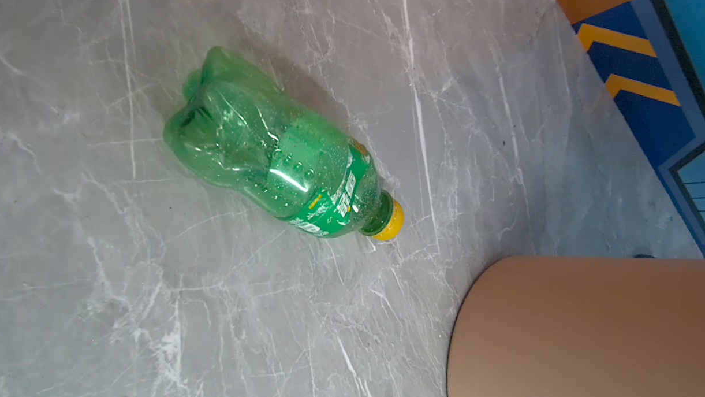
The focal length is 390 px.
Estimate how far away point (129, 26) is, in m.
0.21
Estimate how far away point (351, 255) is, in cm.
28.3
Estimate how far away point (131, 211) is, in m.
0.21
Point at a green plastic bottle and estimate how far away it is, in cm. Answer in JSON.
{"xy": [258, 145], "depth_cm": 18.9}
